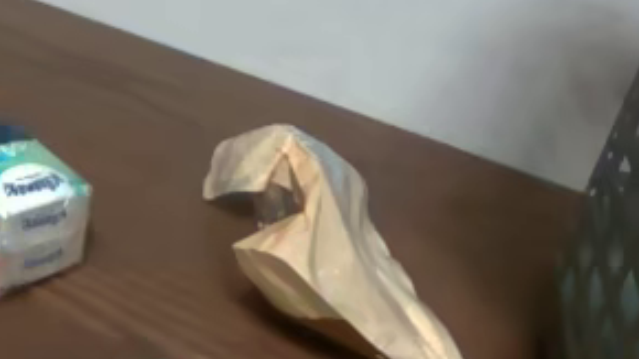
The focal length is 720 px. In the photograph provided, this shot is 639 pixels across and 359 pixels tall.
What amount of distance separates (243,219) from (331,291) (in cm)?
12.0

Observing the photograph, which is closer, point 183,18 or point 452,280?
point 452,280

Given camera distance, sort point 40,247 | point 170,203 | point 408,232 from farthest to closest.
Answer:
point 408,232 > point 170,203 > point 40,247

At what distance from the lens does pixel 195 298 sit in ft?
1.218

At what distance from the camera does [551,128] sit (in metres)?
0.620

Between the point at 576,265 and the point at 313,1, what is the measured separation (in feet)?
1.010

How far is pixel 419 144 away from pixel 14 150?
0.373 meters

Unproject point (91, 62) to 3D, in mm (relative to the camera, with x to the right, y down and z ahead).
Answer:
(-187, -96, 566)

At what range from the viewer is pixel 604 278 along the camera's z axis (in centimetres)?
35.5

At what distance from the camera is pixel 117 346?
326 mm

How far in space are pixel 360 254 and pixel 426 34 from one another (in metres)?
0.273

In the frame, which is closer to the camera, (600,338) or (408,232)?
(600,338)

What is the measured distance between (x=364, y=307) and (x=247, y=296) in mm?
66

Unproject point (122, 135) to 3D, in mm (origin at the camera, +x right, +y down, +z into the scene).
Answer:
(-138, -31, 484)

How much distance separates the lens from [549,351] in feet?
1.378

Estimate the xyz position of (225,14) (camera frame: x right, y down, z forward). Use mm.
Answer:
(-83, -144, 618)

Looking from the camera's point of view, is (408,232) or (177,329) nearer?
(177,329)

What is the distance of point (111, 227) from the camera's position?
0.396 m

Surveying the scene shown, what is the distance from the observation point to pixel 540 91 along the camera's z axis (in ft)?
1.990

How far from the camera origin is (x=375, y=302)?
36.9 cm

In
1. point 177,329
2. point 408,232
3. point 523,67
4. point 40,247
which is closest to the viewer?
point 40,247

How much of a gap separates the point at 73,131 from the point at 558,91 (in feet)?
1.249

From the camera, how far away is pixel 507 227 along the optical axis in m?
0.545
